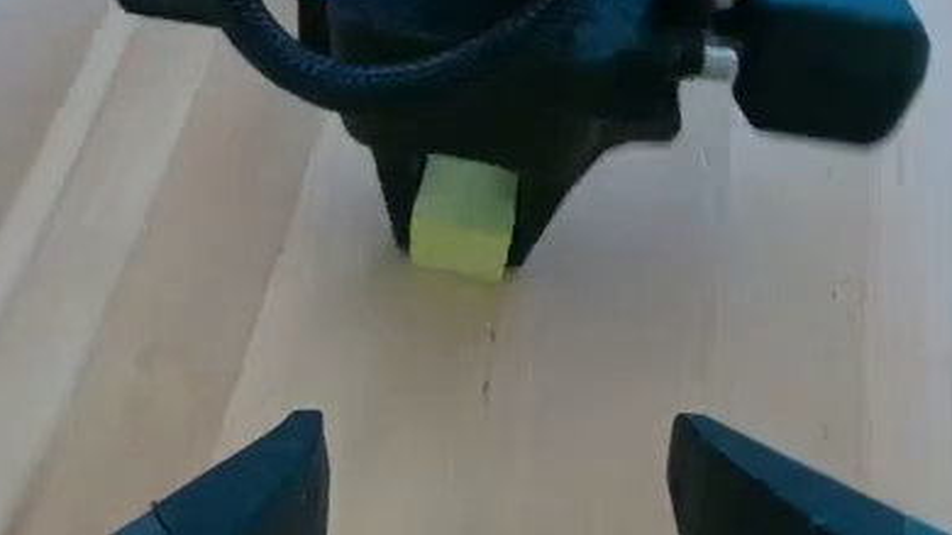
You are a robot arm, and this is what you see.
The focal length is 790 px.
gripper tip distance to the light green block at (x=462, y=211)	5.3 in
